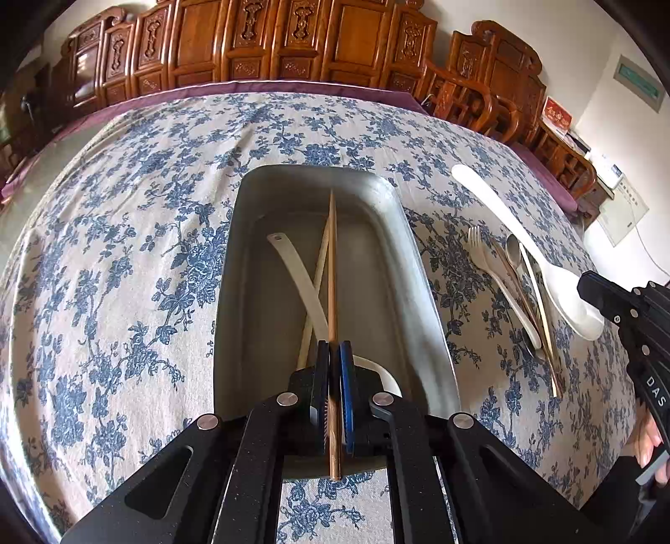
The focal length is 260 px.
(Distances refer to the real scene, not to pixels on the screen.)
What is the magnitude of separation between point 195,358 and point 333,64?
3.919ft

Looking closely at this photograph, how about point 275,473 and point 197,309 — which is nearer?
point 275,473

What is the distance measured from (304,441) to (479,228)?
310 millimetres

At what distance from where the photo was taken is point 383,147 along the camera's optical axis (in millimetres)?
343

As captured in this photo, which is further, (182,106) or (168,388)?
(182,106)

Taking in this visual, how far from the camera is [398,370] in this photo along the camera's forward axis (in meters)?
0.175

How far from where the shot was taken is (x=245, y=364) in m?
0.157

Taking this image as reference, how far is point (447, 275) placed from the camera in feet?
0.755

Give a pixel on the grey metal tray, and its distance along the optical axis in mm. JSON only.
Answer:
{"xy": [415, 268], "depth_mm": 164}

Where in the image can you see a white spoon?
(302,276)

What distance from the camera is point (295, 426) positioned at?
0.221 feet

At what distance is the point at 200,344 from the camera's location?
0.159 meters

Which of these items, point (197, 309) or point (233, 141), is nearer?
point (197, 309)

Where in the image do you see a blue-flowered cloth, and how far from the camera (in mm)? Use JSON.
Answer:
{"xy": [126, 251], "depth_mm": 183}

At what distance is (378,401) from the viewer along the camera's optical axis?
7.2 cm

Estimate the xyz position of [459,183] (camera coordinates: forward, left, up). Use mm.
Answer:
(331, -186, 151)

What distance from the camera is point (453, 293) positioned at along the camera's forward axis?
0.721 feet

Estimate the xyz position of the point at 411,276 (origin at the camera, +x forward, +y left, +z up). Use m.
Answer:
(0.171, -0.052, 0.006)

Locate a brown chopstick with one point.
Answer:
[332,268]

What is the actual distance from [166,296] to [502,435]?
296mm

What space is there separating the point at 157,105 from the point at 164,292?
1.652 ft
